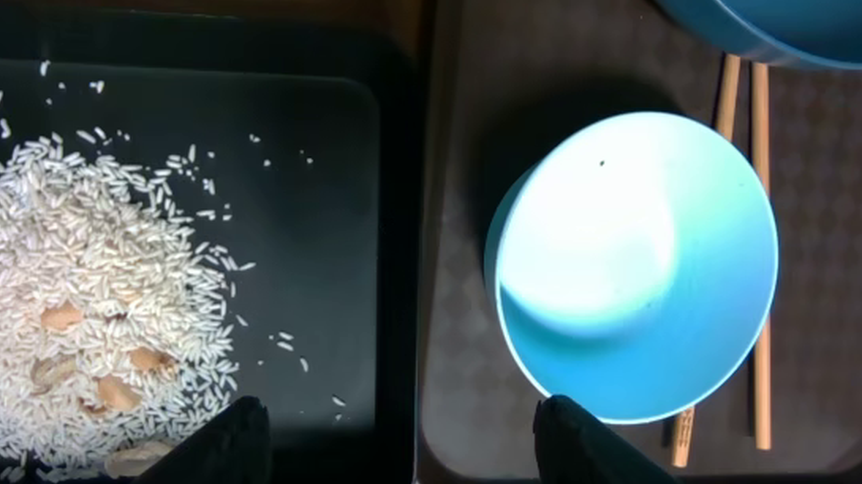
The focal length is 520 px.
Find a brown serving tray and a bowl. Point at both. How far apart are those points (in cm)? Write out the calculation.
Brown serving tray: pixel (562, 52), depth ≈ 22.8 cm
Bowl: pixel (633, 250), depth ≈ 24.3 cm
Offset in the image plane ≈ 9.6 cm
Depth offset = 24.3 − 22.8 = 1.5 cm
Distance = √(offset in the image plane² + depth offset²) = √(9.6² + 1.5²) = 9.7 cm
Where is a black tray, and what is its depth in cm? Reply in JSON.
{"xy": [214, 79], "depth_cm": 20.1}
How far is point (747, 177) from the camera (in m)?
0.198
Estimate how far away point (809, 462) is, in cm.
27.8
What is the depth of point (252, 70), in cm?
20.1
